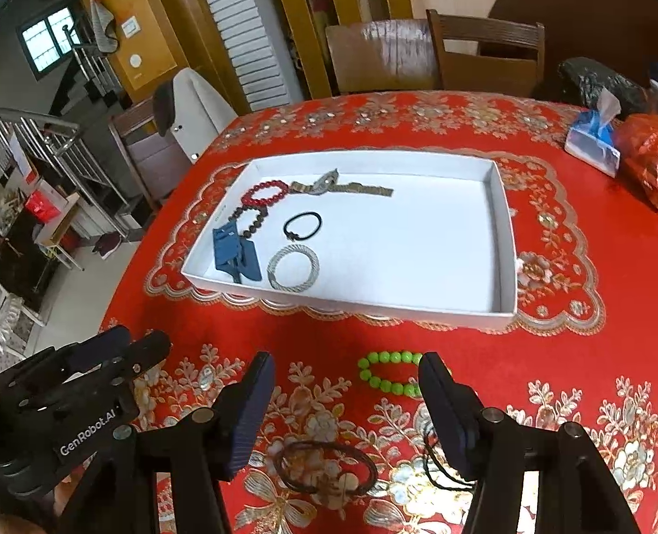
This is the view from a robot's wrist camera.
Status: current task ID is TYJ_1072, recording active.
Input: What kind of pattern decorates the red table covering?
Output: It has a floral pattern with flowers and leaves in cream and gold tones.
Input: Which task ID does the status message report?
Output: The reported task ID is TYJ_1072.
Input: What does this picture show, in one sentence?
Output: It shows black robotic grippers in front of a red floral-covered table with a white tray of bracelets and other small accessories.
Input: Guess how far the surface at (251, 431) is from the lens. [cm]
Output: 8.2 centimeters
Input: Looking at this photo, what's the depth of the surface at (520, 438)? [cm]
Output: 5.7 centimeters
Input: Does the white tray @ (504, 241) fall at a range of less than 10 centimeters from the camera?
Output: No
Input: How far into the scene is the table @ (575, 363), counting from the camera? [cm]
Output: 17.4 centimeters
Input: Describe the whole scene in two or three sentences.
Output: A shallow white tray holding a watch, bracelets, bands and a blue fabric item sits on a table with a red floral covering. A green beaded bracelet and some dark loops lie on the cloth outside the tray, near black gripper jaws. Chairs, a metal railing and other household items are visible in the background.
